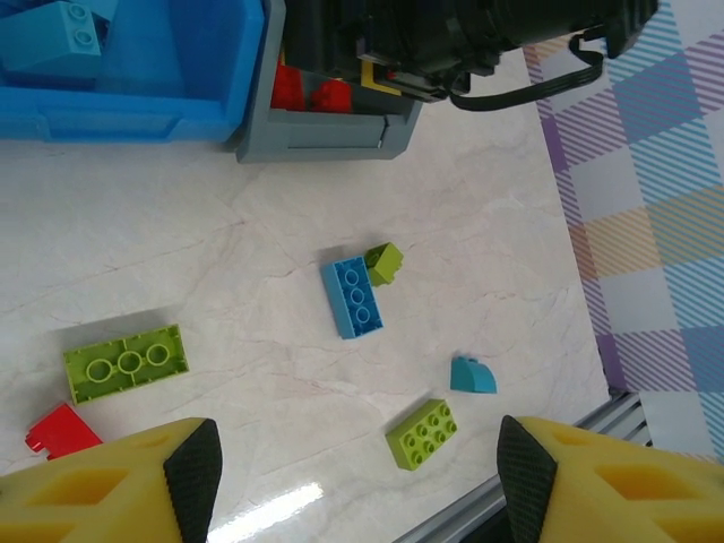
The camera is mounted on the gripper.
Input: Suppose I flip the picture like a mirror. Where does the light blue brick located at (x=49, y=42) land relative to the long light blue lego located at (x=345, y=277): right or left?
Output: Right
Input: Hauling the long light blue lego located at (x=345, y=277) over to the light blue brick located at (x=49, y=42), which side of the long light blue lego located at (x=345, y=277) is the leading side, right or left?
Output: Left
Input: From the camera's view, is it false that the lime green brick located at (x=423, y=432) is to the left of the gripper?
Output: Yes
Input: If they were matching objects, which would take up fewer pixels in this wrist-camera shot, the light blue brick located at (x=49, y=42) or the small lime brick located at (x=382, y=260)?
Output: The small lime brick
